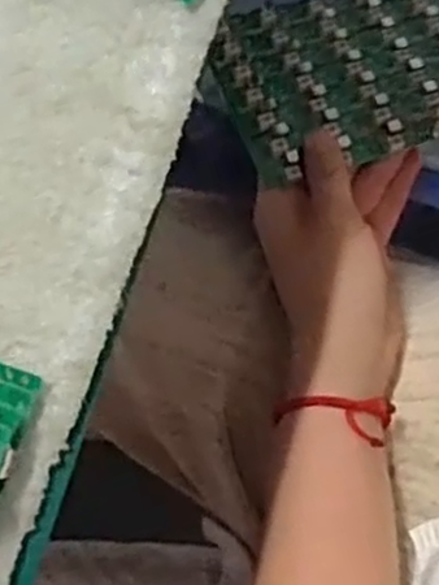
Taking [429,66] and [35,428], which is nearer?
[35,428]

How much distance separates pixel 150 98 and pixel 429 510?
0.262 m

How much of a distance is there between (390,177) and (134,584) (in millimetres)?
303

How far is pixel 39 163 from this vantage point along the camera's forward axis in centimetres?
28.4

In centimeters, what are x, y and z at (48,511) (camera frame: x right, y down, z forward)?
(-5.0, 6.3, 27.1)

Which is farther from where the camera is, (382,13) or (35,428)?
(382,13)

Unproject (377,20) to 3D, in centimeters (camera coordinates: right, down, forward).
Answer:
(9.1, -15.7, 51.4)

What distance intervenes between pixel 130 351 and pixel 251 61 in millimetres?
172

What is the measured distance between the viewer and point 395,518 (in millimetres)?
435

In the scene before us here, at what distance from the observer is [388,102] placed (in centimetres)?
48.8

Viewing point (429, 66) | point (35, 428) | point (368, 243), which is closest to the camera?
point (35, 428)

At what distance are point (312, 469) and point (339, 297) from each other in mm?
79

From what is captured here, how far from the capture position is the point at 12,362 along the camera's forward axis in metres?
0.272

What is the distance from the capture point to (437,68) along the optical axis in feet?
1.647

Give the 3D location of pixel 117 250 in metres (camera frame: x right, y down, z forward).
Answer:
(-0.032, -0.013, 0.280)

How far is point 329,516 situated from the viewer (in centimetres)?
39.3

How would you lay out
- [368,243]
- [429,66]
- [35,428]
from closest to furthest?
[35,428]
[368,243]
[429,66]

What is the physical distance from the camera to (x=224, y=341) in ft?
1.547

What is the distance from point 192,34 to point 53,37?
0.152ft

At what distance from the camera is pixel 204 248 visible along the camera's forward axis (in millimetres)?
473

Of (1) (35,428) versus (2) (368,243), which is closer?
(1) (35,428)

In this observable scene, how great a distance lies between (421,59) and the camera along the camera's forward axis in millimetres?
503

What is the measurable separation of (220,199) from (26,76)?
0.649ft
